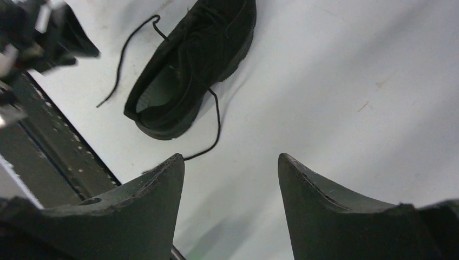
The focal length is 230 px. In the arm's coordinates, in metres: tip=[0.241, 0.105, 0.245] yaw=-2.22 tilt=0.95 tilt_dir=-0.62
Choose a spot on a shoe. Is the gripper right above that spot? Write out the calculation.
Shoe: pixel (198, 56)
Spot straight below the gripper: (239, 150)
Offset right in the image ≈ -0.050 m
Offset up in the image ≈ 0.125 m
Image right, in the arm's axes = (cos(yaw), sin(yaw)) = (cos(-2.22), sin(-2.22)) = (-0.605, -0.797)
Image up, in the arm's axes = (-sin(yaw), cos(yaw)) = (0.797, -0.605)
Move = offset right × image right + offset up × image up = -0.050 × (-0.605, -0.797) + 0.125 × (0.797, -0.605) = (0.130, -0.036) m
Target = tip + move = (0.241, 0.105) + (0.130, -0.036) = (0.371, 0.069) m
Length of the move = √(0.130² + (-0.036)²) = 0.135 m
Lined up (within 0.02 m)? 0.135 ≥ 0.02, so no
